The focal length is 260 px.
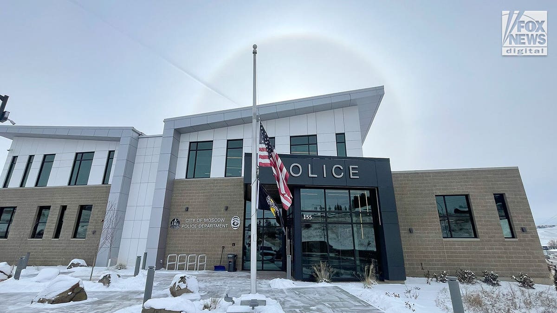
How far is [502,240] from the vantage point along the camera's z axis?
46.5 feet

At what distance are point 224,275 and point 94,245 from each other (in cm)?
1077

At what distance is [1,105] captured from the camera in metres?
9.69

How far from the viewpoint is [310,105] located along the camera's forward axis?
719 inches

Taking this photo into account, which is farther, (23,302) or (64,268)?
(64,268)

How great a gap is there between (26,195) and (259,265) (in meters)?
20.0

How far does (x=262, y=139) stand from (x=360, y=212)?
7.03m

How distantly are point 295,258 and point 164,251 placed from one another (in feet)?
31.7

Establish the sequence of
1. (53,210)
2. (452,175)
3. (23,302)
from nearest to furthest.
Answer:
1. (23,302)
2. (452,175)
3. (53,210)

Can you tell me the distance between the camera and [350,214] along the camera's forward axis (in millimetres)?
13328

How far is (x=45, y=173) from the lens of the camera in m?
21.8

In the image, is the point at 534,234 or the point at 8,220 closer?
the point at 534,234

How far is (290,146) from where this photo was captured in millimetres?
18625

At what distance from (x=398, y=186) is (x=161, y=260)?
51.1ft

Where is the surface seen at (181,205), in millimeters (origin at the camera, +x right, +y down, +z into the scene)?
(-6718, 3383, 18125)

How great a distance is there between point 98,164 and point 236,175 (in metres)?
11.7

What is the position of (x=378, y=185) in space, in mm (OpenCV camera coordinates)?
(5118, 1503, 13422)

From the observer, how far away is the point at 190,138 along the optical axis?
19984mm

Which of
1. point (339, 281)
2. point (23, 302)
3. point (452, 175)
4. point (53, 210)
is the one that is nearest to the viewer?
point (23, 302)

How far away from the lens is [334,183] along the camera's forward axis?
13.3 metres

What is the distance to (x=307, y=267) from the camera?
40.7ft

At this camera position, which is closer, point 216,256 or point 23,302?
point 23,302

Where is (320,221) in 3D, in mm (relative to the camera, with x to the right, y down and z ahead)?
(2101, 3251, 13062)
